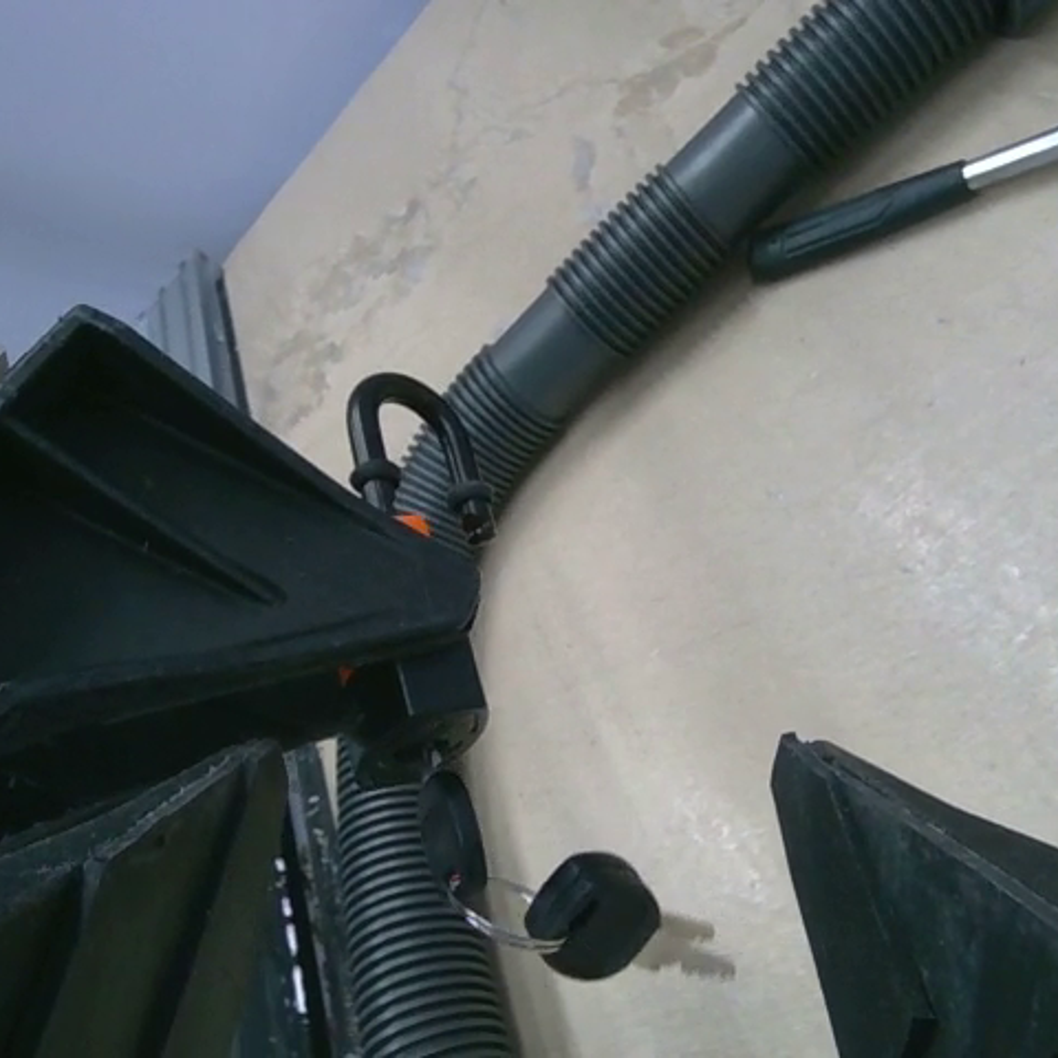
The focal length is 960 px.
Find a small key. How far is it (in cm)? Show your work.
Location: (594, 913)
Edge pixels: (546, 963), (635, 874)
Span in pixels = √((635 - 546)² + (963 - 874)²) = 126 px
Physical span ≈ 2.3 cm
Distance from the camera = focal length × physical span / span in pixels = 960 × 2.3 / 126 = 17.5 cm
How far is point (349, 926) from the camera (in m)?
0.331
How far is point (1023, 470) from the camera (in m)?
0.274
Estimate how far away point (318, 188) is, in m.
0.679
